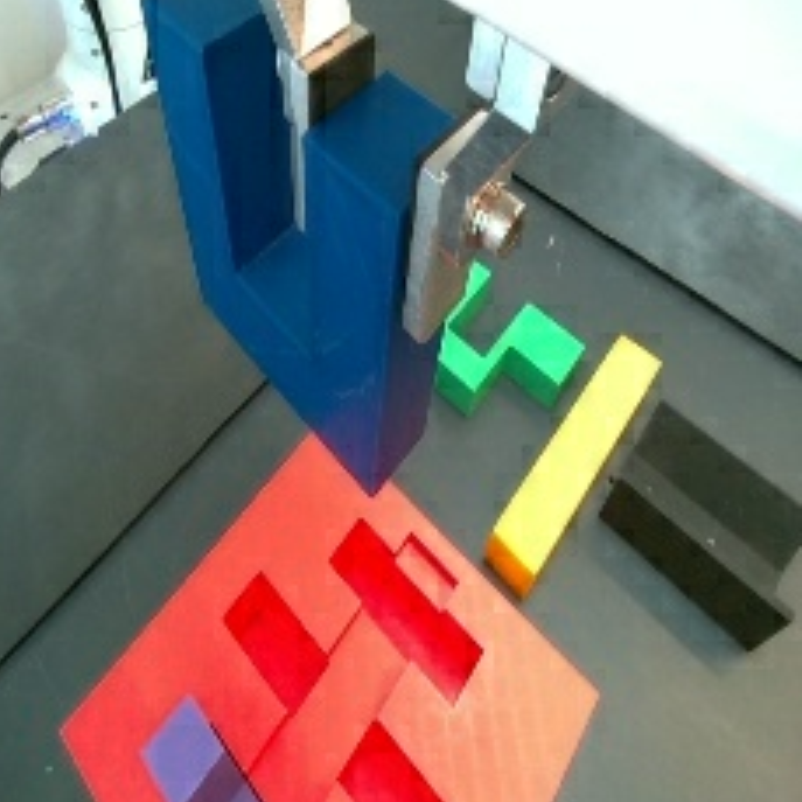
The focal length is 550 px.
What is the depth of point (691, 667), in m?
0.386
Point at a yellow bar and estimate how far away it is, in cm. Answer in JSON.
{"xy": [523, 541], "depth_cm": 39.4}
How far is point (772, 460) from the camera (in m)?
0.464
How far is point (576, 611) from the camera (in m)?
0.407
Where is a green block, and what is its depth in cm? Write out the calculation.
Location: (537, 351)
Edges: (459, 404), (534, 307)
Apparent span = sqrt((534 - 459)**2 + (404 - 307)**2) = 123 px
Actual span ~ 10.3 cm
Depth = focal length * actual span / apparent span = 550 * 10.3 / 123 = 46.1 cm
